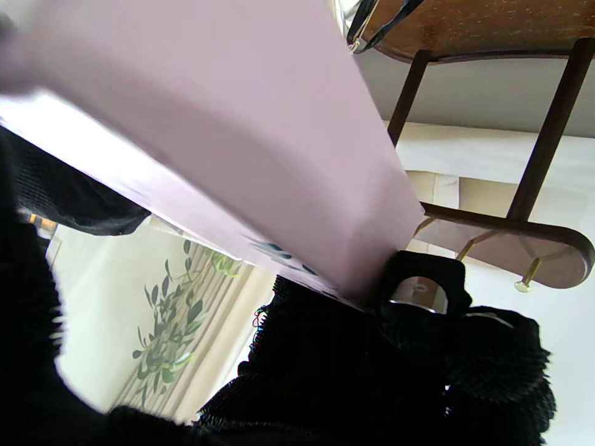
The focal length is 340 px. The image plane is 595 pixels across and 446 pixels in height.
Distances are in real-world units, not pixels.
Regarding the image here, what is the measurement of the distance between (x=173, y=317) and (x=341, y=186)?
0.739m

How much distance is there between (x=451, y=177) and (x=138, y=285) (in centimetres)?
72.9

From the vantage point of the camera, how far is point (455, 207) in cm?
44.1

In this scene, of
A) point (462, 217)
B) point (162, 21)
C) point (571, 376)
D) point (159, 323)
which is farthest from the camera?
point (159, 323)

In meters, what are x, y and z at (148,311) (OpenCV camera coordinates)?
(-0.345, 0.206, 0.781)

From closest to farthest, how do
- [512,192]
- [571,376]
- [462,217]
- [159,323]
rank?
[462,217] < [571,376] < [512,192] < [159,323]

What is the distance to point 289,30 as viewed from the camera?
6.4cm

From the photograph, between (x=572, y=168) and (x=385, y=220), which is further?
(x=572, y=168)

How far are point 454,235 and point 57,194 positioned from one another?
281 millimetres

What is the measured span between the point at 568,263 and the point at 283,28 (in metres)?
0.253

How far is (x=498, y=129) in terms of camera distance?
46.1 centimetres

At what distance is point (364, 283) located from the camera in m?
0.105

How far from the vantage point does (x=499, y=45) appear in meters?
0.294

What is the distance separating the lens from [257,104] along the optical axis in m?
0.064

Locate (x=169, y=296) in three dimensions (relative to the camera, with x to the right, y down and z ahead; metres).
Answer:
(-0.287, 0.166, 0.759)

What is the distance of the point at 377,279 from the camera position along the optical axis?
0.109 meters

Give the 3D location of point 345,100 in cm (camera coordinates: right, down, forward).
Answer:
(1.1, -2.8, 7.9)

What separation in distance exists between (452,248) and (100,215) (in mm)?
266

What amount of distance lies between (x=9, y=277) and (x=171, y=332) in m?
0.753

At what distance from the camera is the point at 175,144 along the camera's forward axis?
0.187ft

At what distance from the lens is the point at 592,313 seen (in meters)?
0.350

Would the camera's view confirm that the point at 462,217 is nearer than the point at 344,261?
No

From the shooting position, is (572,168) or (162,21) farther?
(572,168)
